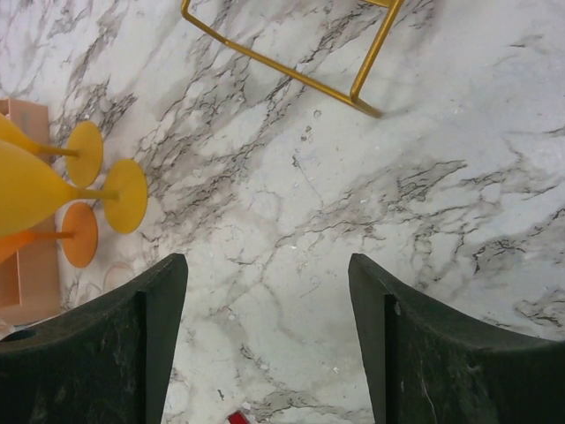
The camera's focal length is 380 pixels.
> Relative to the camera, is the surface at x=34, y=41 farther off than the surface at x=530, y=263? (yes/no)
yes
> Relative to the camera, is the surface at x=528, y=159 farther off than the surface at x=8, y=149? (yes/no)
no
> Relative to the camera, is the surface at x=18, y=69 farther off than the surface at x=210, y=155? (yes/no)
yes
> Let me know the depth of the surface at x=504, y=80.
approx. 7.9 in
> For the log: distance between the surface at x=18, y=69 and the surface at x=8, y=149?
approx. 13.4 in
